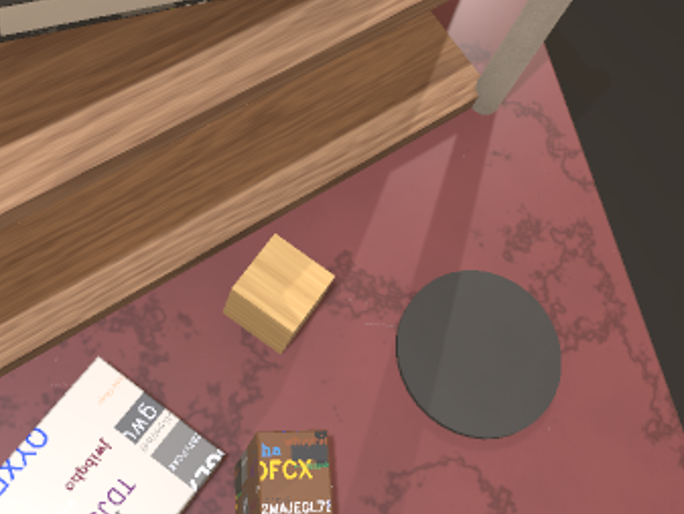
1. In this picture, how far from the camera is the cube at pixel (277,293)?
546 mm
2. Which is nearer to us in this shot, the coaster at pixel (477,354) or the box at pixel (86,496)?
the box
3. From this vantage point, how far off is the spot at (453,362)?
586 mm
